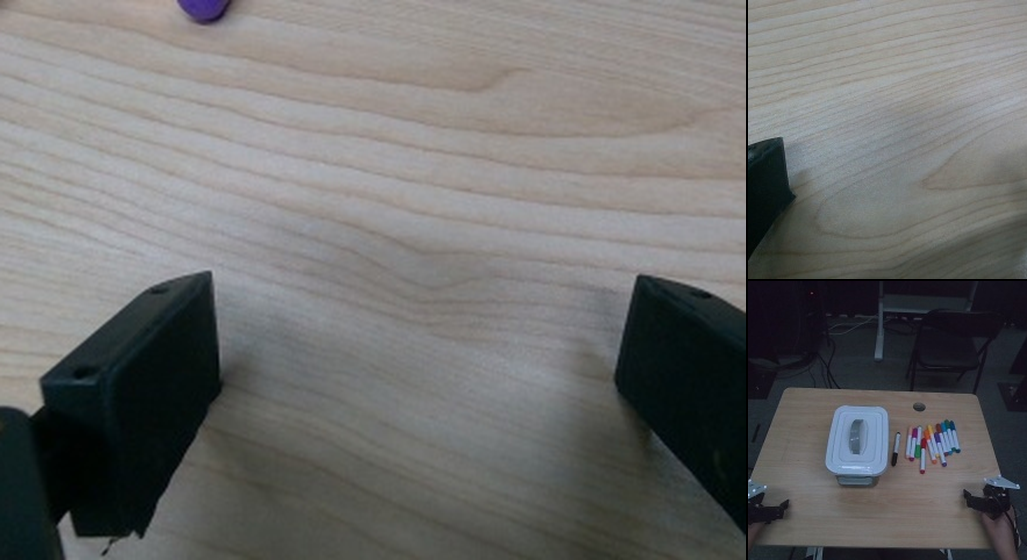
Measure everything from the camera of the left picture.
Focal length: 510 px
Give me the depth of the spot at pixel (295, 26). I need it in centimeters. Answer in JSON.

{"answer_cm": 15.2}

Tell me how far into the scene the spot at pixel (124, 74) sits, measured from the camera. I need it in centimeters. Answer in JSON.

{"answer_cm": 14.3}

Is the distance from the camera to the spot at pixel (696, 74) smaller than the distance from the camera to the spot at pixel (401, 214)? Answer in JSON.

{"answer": false}

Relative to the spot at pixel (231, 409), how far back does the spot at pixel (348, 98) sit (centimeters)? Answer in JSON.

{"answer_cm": 3.8}

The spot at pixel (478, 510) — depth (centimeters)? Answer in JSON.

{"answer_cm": 9.2}

